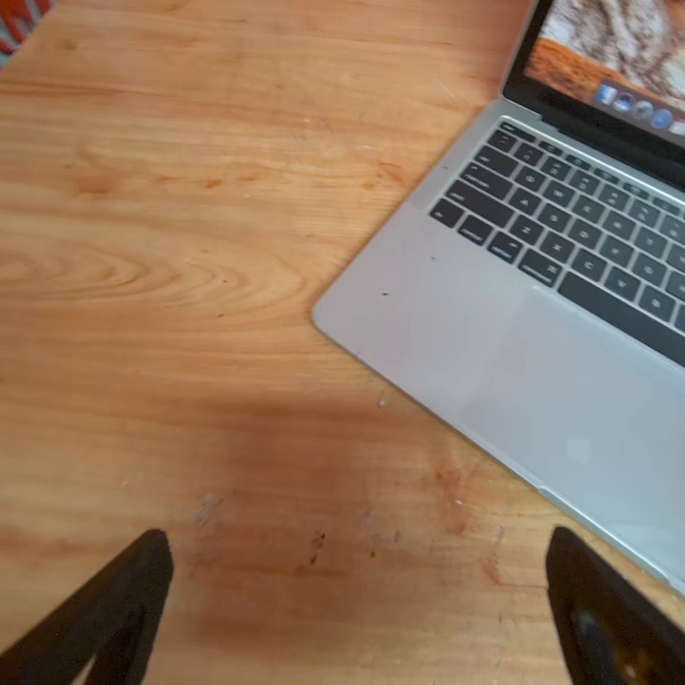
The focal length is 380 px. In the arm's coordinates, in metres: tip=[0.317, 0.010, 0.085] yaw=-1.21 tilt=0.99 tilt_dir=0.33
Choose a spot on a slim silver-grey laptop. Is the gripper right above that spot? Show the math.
Slim silver-grey laptop: at (622, 291)
Where the gripper would land: (345, 556)
Offset right in the image ≈ 0.147 m
Offset up in the image ≈ 0.115 m
Image right, in the arm's axes = (cos(yaw), sin(yaw)) = (cos(-1.21), sin(-1.21)) = (0.353, -0.936)
Image up, in the arm's axes = (-sin(yaw), cos(yaw)) = (0.936, 0.353)
Move = offset right × image right + offset up × image up = 0.147 × (0.353, -0.936) + 0.115 × (0.936, 0.353) = (0.160, -0.097) m
New position = tip + move = (0.317, 0.010) + (0.160, -0.097) = (0.477, -0.087) m
Distance to move = √(0.160² + (-0.097)²) = 0.187 m
Lined up (within 0.02 m)? 0.187 ≥ 0.02, so no
